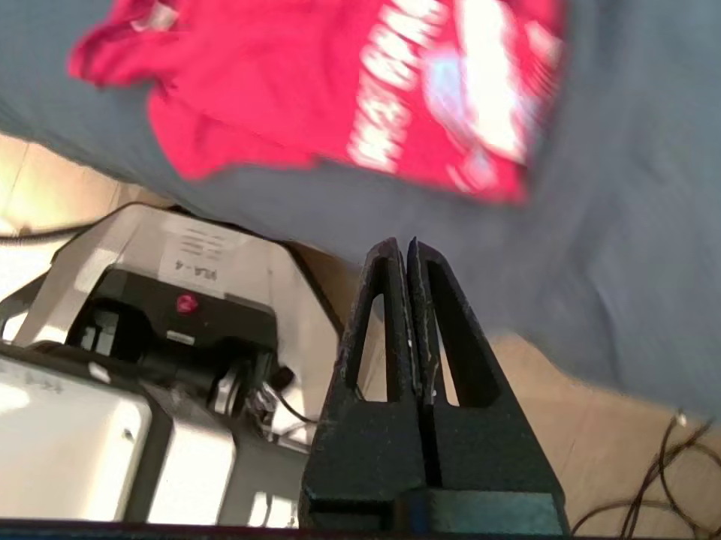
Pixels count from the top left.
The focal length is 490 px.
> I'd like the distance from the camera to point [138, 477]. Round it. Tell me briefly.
About 0.39 m from the camera.
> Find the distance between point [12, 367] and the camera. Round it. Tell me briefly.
Approximately 0.40 m.
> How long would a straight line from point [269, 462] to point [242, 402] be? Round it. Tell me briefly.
Looks like 0.36 m.
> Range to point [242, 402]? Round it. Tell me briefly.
Somewhere near 0.75 m.
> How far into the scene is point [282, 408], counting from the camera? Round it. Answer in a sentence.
It's about 0.72 m away.
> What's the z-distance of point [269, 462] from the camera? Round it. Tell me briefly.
Depth: 0.41 m.
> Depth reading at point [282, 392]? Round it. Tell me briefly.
Around 0.75 m.
